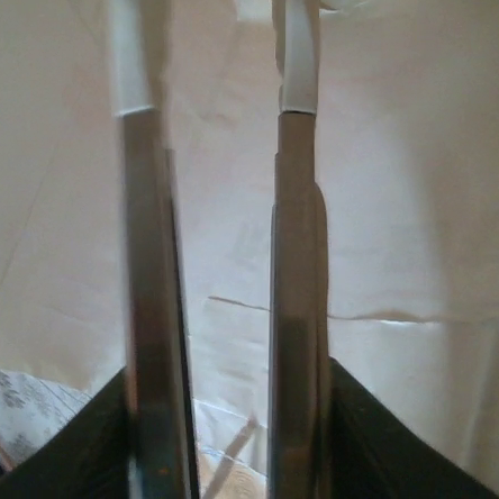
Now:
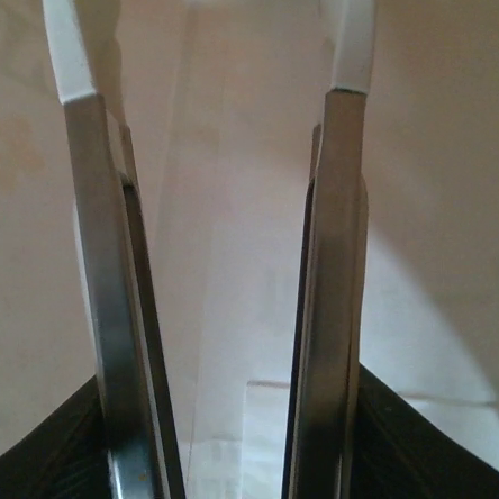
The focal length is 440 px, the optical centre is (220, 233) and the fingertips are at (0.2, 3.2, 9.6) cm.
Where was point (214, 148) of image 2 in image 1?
[232, 130]
